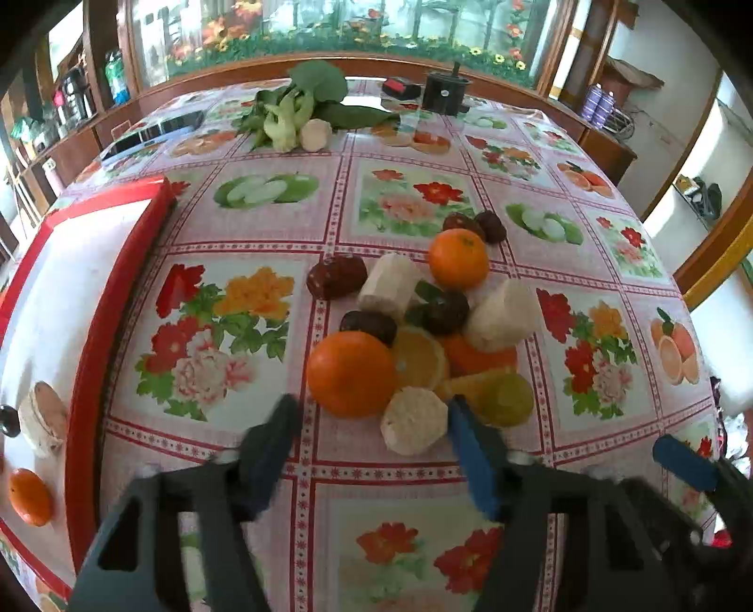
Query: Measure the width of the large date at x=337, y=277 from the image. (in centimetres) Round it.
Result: 2 centimetres
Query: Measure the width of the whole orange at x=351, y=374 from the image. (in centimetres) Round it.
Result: 3 centimetres
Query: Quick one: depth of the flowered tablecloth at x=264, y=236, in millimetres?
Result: 170 millimetres
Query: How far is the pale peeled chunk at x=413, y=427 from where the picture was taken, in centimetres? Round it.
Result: 10 centimetres
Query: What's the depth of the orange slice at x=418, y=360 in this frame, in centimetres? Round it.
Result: 14 centimetres
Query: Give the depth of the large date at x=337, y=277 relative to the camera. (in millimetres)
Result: 137 millimetres
